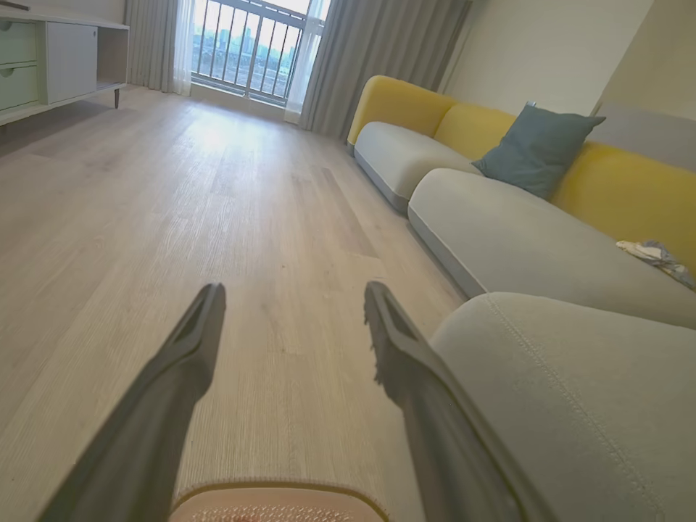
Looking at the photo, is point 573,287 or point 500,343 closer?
point 500,343

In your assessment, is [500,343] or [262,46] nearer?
[500,343]

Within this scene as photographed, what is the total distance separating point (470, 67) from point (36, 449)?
11.916 ft

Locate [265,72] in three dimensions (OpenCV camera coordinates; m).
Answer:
(-0.786, -1.810, 3.270)

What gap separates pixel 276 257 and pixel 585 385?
913 mm

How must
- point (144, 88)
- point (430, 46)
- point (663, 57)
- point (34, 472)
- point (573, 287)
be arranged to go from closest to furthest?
point (34, 472) → point (573, 287) → point (663, 57) → point (144, 88) → point (430, 46)

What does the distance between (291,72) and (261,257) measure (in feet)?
9.21

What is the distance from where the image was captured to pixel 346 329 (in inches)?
39.31

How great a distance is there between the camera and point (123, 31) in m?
1.83

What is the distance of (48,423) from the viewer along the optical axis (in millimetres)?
524

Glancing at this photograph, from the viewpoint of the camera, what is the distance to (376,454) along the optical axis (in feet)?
2.30

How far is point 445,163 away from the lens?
188.9 centimetres

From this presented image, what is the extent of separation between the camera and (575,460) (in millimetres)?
444

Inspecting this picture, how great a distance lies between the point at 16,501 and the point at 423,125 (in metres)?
2.95

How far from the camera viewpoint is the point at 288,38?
317.9cm

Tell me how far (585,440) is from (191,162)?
5.922ft

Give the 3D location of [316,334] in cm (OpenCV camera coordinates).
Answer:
(-8.5, 19.3, 93.8)

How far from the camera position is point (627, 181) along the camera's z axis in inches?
58.10

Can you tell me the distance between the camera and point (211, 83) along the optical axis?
3.16 m

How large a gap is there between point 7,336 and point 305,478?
639mm

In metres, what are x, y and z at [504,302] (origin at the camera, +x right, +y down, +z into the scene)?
(0.272, 0.073, 0.660)

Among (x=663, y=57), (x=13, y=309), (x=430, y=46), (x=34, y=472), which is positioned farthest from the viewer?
(x=430, y=46)
